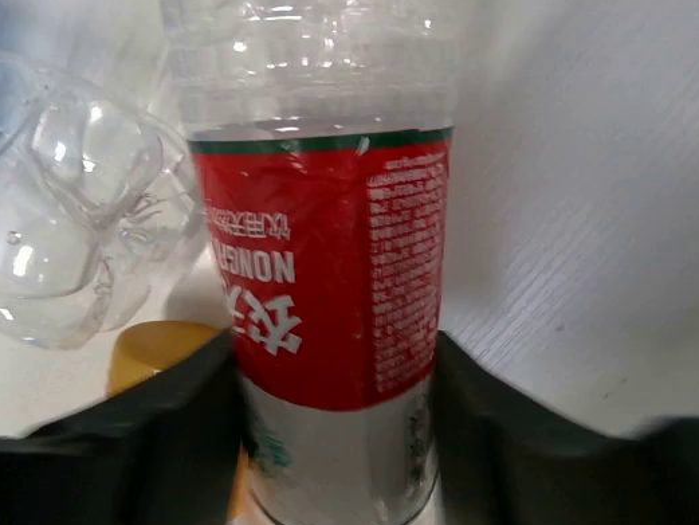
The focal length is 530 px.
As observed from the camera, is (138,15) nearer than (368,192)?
No

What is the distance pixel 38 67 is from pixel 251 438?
133 mm

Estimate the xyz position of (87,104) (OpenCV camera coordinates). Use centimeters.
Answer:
(-8.2, -5.0, 16.7)

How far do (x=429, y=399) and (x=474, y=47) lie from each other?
0.093 meters

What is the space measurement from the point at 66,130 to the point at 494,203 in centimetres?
13.7

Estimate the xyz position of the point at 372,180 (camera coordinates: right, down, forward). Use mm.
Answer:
(4, -14, 93)

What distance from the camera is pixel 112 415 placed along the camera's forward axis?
0.081 m

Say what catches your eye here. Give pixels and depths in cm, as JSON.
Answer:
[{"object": "orange-drink bottle", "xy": [153, 351], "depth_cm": 15.5}]

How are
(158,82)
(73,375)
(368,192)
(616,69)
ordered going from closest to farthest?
1. (368,192)
2. (616,69)
3. (158,82)
4. (73,375)

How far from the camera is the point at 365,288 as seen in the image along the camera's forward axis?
9.9 cm

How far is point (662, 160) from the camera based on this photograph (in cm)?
14.2

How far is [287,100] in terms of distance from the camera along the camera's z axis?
0.294 feet

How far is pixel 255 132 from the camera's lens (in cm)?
9.0

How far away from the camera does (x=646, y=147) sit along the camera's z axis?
141mm

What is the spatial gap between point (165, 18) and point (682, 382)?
0.605 feet

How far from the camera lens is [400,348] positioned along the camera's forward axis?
0.108 m

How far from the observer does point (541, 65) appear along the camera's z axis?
0.140 m

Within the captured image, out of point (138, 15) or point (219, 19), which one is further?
point (138, 15)
